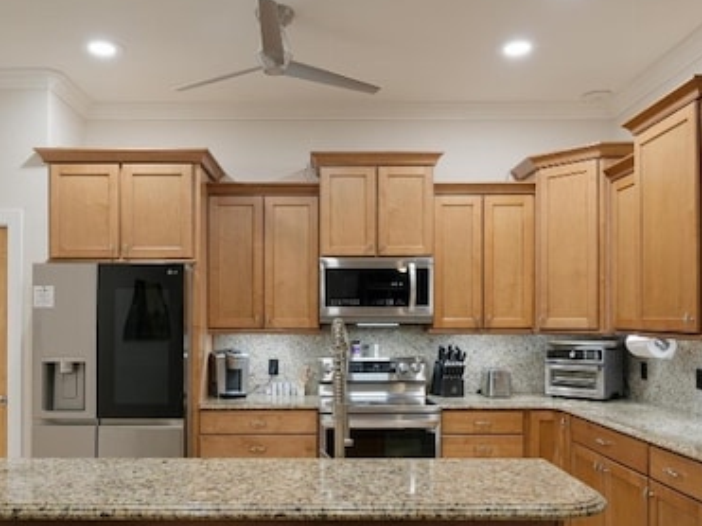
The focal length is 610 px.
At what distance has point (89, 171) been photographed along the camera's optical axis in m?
3.90

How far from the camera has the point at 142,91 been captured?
4.33 meters

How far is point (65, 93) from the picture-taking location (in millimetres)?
4171

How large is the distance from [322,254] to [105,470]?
8.30ft

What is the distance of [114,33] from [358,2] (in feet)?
4.52

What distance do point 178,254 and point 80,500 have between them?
2497 mm

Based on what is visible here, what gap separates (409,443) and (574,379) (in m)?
1.23

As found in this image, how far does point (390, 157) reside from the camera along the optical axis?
427 cm

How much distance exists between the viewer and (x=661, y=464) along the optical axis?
2711mm

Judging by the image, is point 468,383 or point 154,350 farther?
point 468,383

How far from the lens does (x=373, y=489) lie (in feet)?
5.38

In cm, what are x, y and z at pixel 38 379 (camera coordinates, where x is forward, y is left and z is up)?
(356, 187, -70)

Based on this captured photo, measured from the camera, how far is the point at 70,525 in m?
1.57

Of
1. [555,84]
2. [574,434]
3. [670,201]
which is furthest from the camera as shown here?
[555,84]

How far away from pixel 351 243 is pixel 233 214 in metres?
0.85

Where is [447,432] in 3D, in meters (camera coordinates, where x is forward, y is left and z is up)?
(3.89, -0.62, -1.09)

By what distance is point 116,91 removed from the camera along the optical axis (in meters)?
4.33

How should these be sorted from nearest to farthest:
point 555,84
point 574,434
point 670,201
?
point 670,201 → point 574,434 → point 555,84

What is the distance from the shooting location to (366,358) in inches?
168

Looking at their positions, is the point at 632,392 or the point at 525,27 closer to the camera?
the point at 525,27

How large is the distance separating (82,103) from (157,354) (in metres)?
2.02

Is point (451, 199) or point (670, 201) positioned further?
point (451, 199)

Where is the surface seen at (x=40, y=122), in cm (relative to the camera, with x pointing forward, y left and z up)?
(398, 200, 90)
